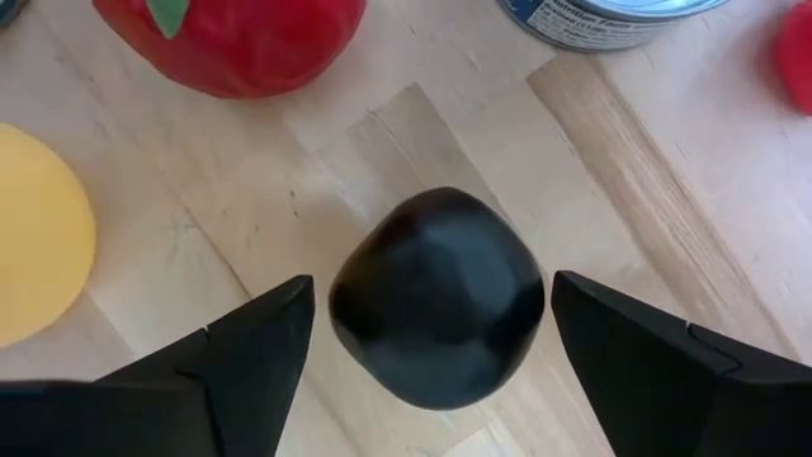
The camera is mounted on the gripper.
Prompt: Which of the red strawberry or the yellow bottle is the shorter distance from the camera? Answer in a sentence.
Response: The red strawberry is closest.

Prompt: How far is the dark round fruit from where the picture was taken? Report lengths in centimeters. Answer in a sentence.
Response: Its depth is about 9.1 cm.

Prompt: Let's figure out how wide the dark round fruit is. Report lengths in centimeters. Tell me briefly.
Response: Just about 4.8 cm.

